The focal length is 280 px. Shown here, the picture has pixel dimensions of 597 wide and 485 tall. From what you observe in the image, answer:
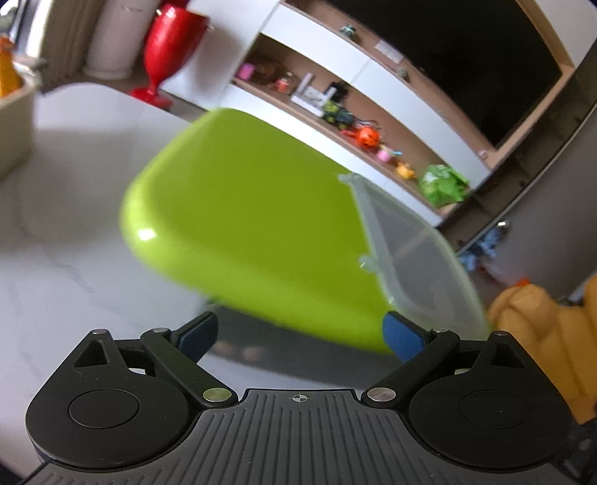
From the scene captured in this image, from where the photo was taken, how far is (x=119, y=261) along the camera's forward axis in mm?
254

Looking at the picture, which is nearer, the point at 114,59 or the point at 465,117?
the point at 114,59

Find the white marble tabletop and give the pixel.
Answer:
[56,261]

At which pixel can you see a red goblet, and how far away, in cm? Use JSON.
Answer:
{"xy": [168, 49], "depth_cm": 89.0}

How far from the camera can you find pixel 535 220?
6.662 feet

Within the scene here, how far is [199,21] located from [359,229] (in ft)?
4.238

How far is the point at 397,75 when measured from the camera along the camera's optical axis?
131.2 cm

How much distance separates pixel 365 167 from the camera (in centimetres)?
169.8

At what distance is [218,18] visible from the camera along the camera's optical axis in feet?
3.404

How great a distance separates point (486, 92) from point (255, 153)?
6.402 feet

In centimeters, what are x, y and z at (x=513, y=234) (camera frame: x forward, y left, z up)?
(217.1, -206.4, 12.3)

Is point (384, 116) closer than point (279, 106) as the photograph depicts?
No

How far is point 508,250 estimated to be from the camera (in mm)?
2321

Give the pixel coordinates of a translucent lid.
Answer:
(407, 254)

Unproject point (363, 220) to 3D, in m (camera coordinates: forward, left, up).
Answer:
(0.213, -0.047, 0.021)

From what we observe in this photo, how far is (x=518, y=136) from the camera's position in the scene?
4.736 feet

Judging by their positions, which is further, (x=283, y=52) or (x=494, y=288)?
(x=494, y=288)

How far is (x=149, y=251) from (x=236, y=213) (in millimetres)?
51

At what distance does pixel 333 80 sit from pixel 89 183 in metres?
1.716

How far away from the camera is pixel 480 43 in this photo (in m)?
1.115
